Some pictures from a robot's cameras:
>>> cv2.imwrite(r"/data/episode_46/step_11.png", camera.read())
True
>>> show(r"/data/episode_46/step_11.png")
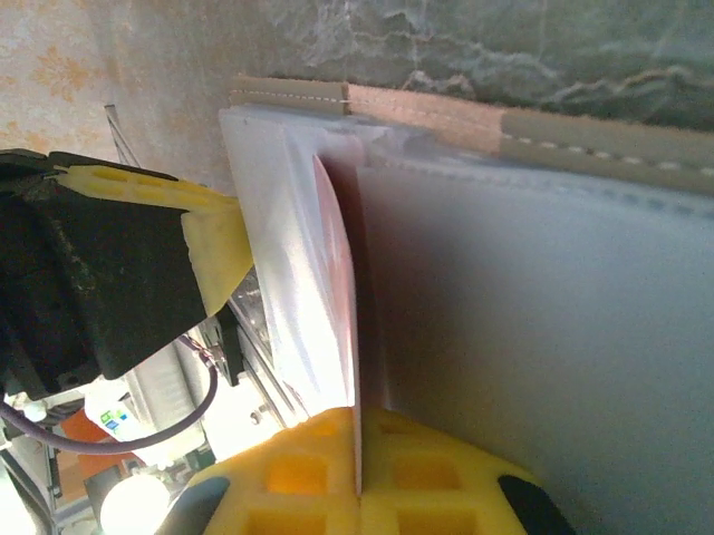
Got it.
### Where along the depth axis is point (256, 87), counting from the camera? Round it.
About 0.13 meters from the camera.

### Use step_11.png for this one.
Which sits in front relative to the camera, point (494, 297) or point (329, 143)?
Closer: point (494, 297)

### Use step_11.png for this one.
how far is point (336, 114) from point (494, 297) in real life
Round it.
~0.06 meters

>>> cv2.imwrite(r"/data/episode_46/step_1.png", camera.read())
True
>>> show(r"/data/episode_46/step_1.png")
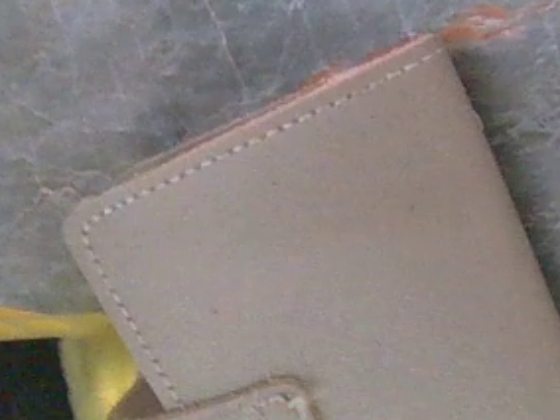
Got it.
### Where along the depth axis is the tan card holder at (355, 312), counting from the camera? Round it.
Somewhere near 0.13 meters.

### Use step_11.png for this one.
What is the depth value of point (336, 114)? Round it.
Close to 0.10 meters.

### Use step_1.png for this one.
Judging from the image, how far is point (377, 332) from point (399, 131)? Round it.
Approximately 0.03 meters.

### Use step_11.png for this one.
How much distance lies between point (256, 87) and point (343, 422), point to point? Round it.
They're about 0.10 meters apart.

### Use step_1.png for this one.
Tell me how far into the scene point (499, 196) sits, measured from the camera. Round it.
It's roughly 0.12 meters from the lens.

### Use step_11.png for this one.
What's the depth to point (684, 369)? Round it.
Approximately 0.05 meters.

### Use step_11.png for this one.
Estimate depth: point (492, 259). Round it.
0.06 meters or so.

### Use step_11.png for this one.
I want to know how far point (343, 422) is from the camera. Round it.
0.08 meters from the camera.

